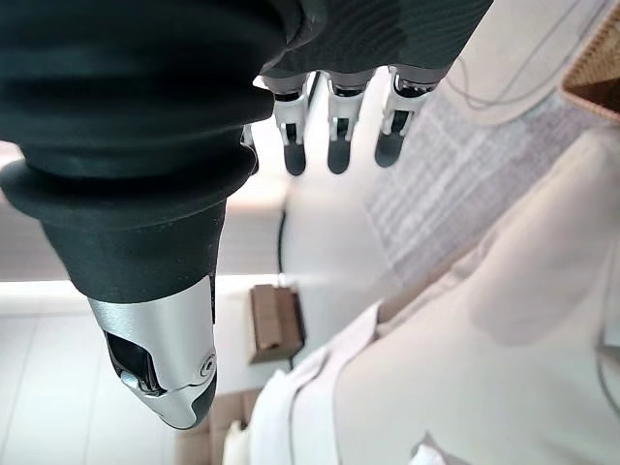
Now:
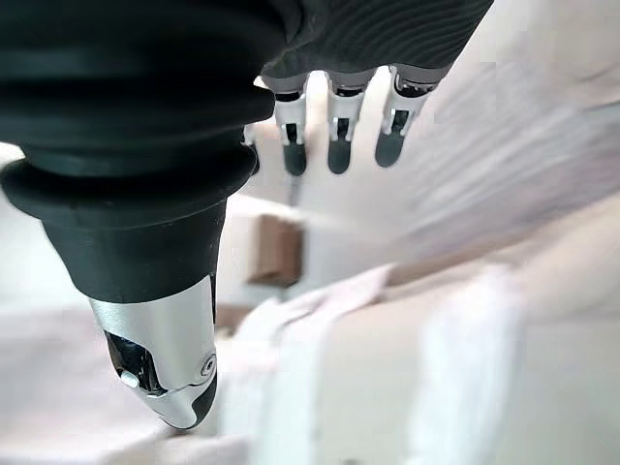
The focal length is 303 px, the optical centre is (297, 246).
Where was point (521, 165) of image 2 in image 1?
[460, 186]
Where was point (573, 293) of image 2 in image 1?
[519, 278]
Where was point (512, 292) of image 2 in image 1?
[473, 292]
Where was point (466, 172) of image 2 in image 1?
[419, 204]
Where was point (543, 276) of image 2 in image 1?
[493, 272]
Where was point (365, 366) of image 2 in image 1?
[378, 404]
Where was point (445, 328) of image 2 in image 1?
[430, 341]
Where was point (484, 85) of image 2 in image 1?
[410, 132]
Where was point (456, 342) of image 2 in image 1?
[443, 351]
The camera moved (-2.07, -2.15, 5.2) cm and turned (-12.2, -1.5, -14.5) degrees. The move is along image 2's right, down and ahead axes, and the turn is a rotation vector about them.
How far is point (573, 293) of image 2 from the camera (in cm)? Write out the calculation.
In image 1: (519, 278)
Lens distortion: small
With the camera's turn undone = (519, 278) rotated by (12.2, 1.5, 14.5) degrees = (520, 270)
Disparity in x = 520 − 573 = -53 px
Pixels from centre = 520 − 297 = 223 px
Depth = (focal length × move right − pixels from centre × move ahead) ÷ disparity = (303 × (-2.07) − 223 × 5.2) ÷ (-53) = (-627.21 − 1159.6) ÷ (-53) = -1786.81 ÷ (-53) = 33.7 cm
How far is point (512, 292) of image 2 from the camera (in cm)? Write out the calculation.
In image 1: (473, 292)
Lens distortion: small
With the camera's turn undone = (473, 292) rotated by (12.2, 1.5, 14.5) degrees = (470, 271)
Disparity in x = 470 − 512 = -42 px
Pixels from centre = 470 − 297 = 173 px
Depth = (focal length × move right − pixels from centre × move ahead) ÷ disparity = (303 × (-2.07) − 173 × 5.2) ÷ (-42) = (-627.21 − 899.6) ÷ (-42) = -1526.81 ÷ (-42) = 36.4 cm
